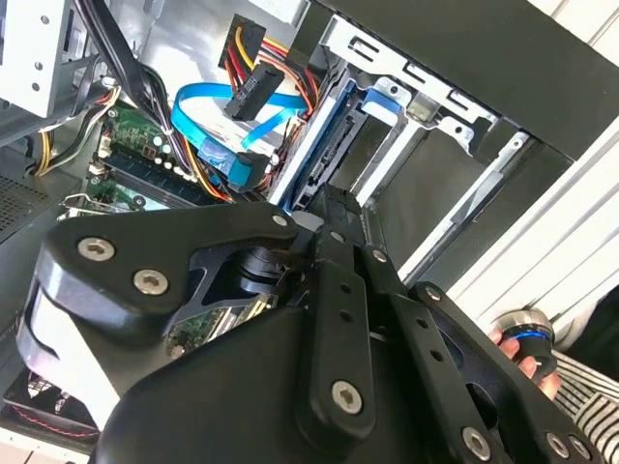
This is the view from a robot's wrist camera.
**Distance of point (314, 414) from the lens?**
6.1 centimetres

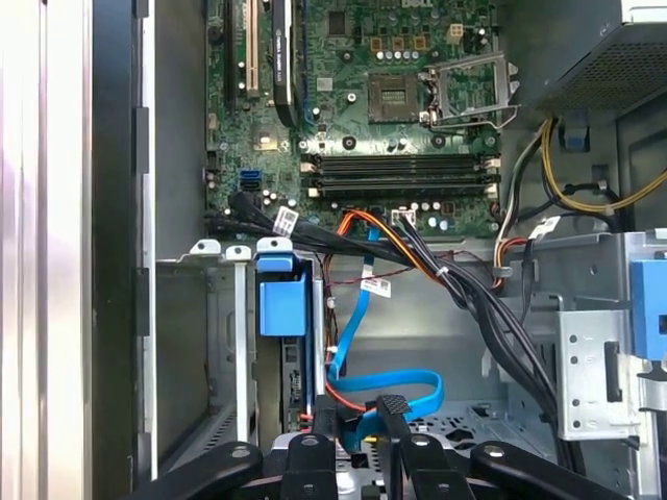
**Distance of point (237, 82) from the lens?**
34.5 centimetres

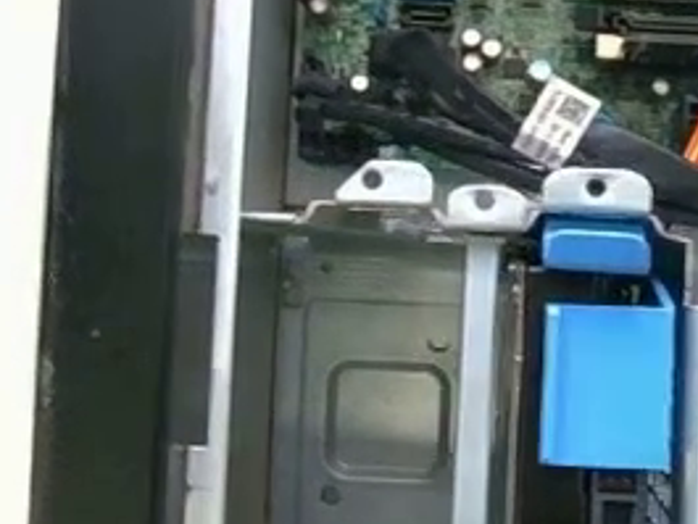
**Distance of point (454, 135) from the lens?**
25.4 centimetres

